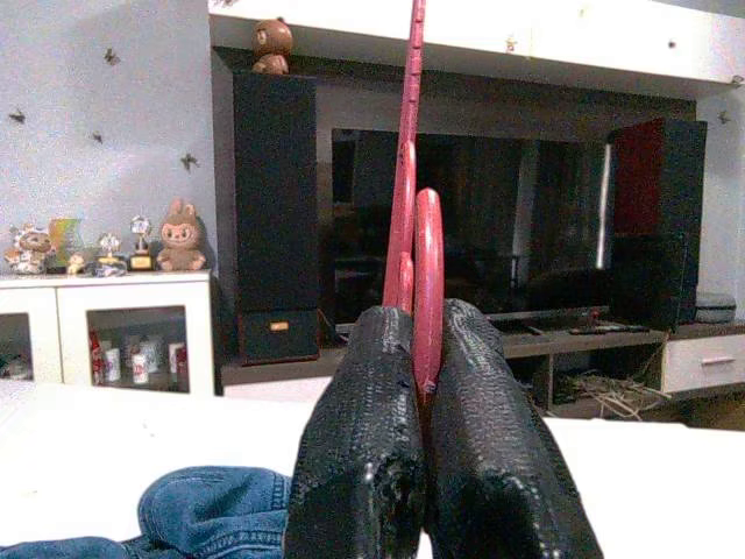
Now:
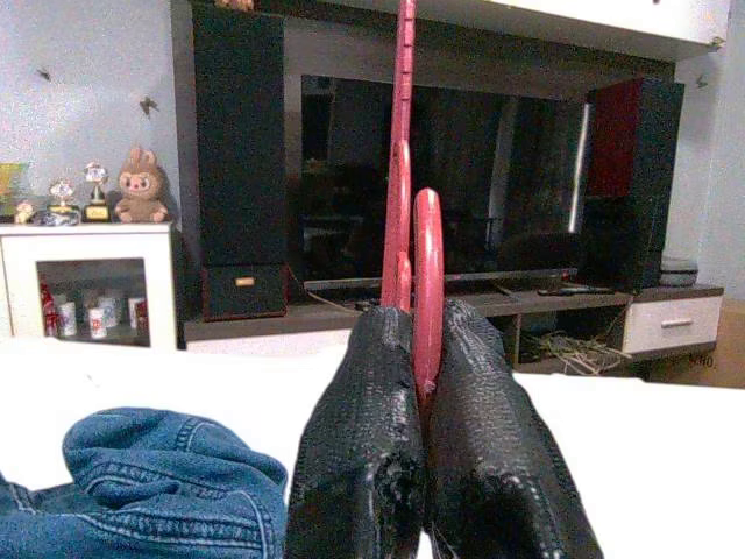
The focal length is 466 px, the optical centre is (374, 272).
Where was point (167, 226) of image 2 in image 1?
[206, 274]
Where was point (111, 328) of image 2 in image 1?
[152, 374]
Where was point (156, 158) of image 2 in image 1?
[195, 210]
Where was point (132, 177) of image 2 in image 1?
[173, 228]
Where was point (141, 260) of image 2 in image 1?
[182, 307]
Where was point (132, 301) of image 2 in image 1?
[172, 346]
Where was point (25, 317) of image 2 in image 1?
[74, 363]
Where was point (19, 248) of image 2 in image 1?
[71, 298]
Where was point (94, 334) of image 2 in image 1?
[136, 380]
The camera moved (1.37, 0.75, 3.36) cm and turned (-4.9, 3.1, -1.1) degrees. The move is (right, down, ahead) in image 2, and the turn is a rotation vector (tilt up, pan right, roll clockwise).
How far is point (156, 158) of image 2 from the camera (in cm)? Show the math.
Match in image 1: (195, 210)
Lens distortion: small
Without the rotation = (195, 210) rotated by (4.9, -3.1, 1.1) degrees = (164, 163)
Parallax in x = 164 − 156 = 8 px, too small to triangulate
Depth ≈ 146.5 cm
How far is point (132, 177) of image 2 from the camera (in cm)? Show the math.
Match in image 1: (173, 228)
Lens distortion: small
Without the rotation = (173, 228) rotated by (4.9, -3.1, 1.1) degrees = (141, 181)
Parallax in x = 141 − 132 = 9 px, too small to triangulate
Depth ≈ 139.4 cm
